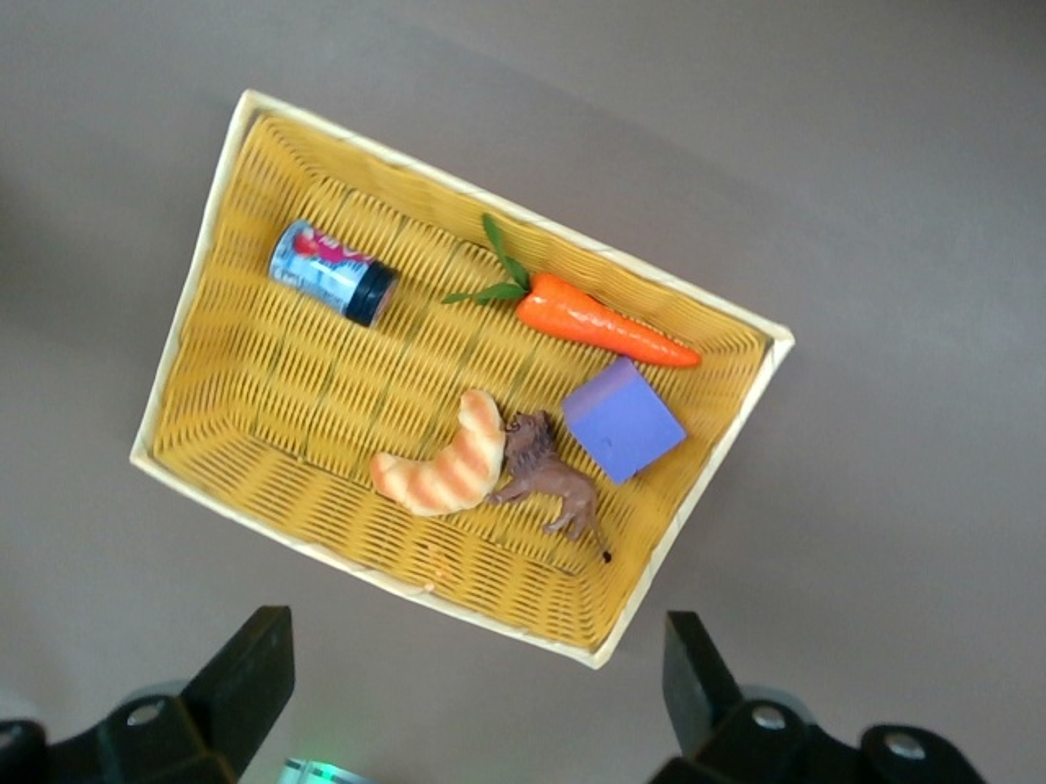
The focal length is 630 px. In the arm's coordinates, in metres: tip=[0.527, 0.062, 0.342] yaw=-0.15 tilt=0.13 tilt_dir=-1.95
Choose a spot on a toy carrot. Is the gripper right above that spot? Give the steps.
Toy carrot: pixel (553, 309)
Spot straight below the gripper: (520, 368)
Offset right in the image ≈ 0.024 m
Offset up in the image ≈ 0.049 m
Image right, in the arm's axes = (cos(yaw), sin(yaw)) = (cos(-0.15), sin(-0.15)) = (0.989, -0.149)
Image up, in the arm's axes = (-sin(yaw), cos(yaw)) = (0.149, 0.989)
Move = offset right × image right + offset up × image up = 0.024 × (0.989, -0.149) + 0.049 × (0.149, 0.989) = (0.031, 0.045) m
New position = tip + move = (0.527, 0.062) + (0.031, 0.045) = (0.558, 0.107) m
Distance to move = √(0.031² + 0.045²) = 0.055 m
Lined up (within 0.02 m)? 0.055 ≥ 0.02, so no
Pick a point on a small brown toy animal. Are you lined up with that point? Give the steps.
Small brown toy animal: pixel (535, 466)
Spot straight below the gripper: (520, 368)
Offset right in the image ≈ 0.011 m
Offset up in the image ≈ -0.070 m
Image right, in the arm's axes = (cos(yaw), sin(yaw)) = (cos(-0.15), sin(-0.15)) = (0.989, -0.149)
Image up, in the arm's axes = (-sin(yaw), cos(yaw)) = (0.149, 0.989)
Move = offset right × image right + offset up × image up = 0.011 × (0.989, -0.149) + (-0.070) × (0.149, 0.989) = (0.000, -0.071) m
New position = tip + move = (0.527, 0.062) + (0.000, -0.071) = (0.527, -0.009) m
Distance to move = √(0.000² + (-0.071)²) = 0.071 m
Lined up (within 0.02 m)? 0.071 ≥ 0.02, so no
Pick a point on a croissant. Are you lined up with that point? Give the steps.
Croissant: pixel (448, 482)
Spot straight below the gripper: (520, 368)
Offset right in the image ≈ -0.054 m
Offset up in the image ≈ -0.081 m
Image right, in the arm's axes = (cos(yaw), sin(yaw)) = (cos(-0.15), sin(-0.15)) = (0.989, -0.149)
Image up, in the arm's axes = (-sin(yaw), cos(yaw)) = (0.149, 0.989)
Move = offset right × image right + offset up × image up = -0.054 × (0.989, -0.149) + (-0.081) × (0.149, 0.989) = (-0.065, -0.072) m
New position = tip + move = (0.527, 0.062) + (-0.065, -0.072) = (0.462, -0.010) m
Distance to move = √((-0.065)² + (-0.072)²) = 0.097 m
Lined up (within 0.02 m)? 0.097 ≥ 0.02, so no
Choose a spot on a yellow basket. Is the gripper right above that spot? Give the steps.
Yellow basket: pixel (278, 396)
Spot straight below the gripper: (520, 368)
Offset right in the image ≈ -0.194 m
Offset up in the image ≈ -0.021 m
Image right, in the arm's axes = (cos(yaw), sin(yaw)) = (cos(-0.15), sin(-0.15)) = (0.989, -0.149)
Image up, in the arm's axes = (-sin(yaw), cos(yaw)) = (0.149, 0.989)
Move = offset right × image right + offset up × image up = -0.194 × (0.989, -0.149) + (-0.021) × (0.149, 0.989) = (-0.195, 0.008) m
New position = tip + move = (0.527, 0.062) + (-0.195, 0.008) = (0.332, 0.070) m
Distance to move = √((-0.195)² + 0.008²) = 0.195 m
Lined up (within 0.02 m)? 0.195 ≥ 0.02, so no
